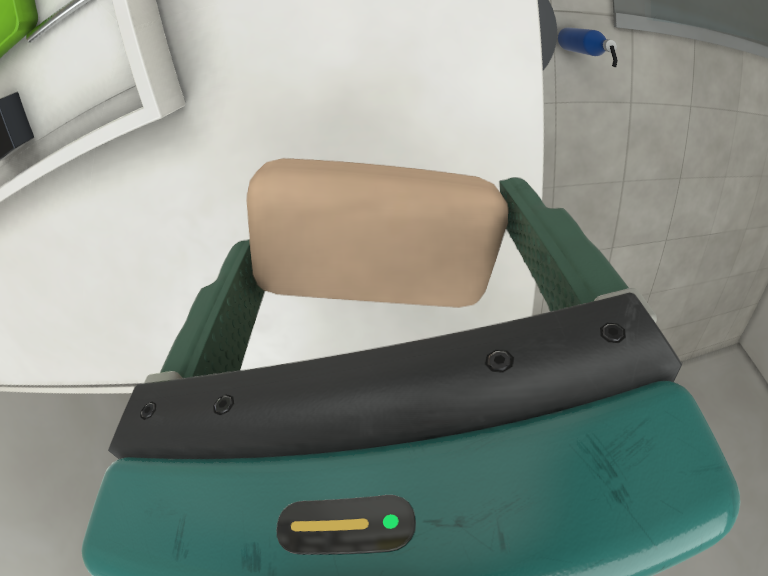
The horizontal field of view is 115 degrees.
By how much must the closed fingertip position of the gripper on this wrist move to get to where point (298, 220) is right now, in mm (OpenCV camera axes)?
(-24, 3, -34)

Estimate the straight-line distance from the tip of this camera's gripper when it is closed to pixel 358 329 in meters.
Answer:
0.238

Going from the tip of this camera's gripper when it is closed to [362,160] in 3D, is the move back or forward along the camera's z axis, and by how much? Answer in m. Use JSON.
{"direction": "forward", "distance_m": 0.122}

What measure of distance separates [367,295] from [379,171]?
0.144 ft

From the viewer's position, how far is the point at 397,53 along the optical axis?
224 mm

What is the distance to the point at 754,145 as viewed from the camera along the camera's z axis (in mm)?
1031

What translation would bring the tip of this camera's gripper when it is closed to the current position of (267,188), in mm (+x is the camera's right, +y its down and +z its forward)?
(-33, -7, -39)

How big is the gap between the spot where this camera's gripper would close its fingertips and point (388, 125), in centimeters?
14.0

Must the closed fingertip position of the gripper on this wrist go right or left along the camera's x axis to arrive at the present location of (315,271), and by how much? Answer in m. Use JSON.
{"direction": "left", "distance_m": 0.021}

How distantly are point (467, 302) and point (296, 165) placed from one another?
3.08 inches

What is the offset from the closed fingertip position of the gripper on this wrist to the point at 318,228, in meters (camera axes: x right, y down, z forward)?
(-0.018, 0.005, -0.032)

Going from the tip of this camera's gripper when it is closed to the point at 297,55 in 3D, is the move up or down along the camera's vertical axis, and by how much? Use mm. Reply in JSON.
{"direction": "up", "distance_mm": 134}

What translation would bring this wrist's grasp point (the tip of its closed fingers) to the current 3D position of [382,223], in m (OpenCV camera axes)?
(0.002, 0.004, -0.033)

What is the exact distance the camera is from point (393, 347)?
0.068 meters

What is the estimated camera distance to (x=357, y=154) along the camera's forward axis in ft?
0.884

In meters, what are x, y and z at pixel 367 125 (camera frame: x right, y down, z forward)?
(-0.012, -0.116, 0.256)

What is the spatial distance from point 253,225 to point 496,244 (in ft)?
0.268

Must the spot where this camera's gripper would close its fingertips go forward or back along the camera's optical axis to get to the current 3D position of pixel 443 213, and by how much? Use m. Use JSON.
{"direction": "back", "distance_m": 0.034}

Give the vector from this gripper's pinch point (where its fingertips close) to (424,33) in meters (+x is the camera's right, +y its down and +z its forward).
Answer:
(0.030, -0.146, 0.064)

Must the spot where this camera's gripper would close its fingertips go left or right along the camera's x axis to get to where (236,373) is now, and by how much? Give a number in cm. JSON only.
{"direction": "left", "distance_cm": 2.7}
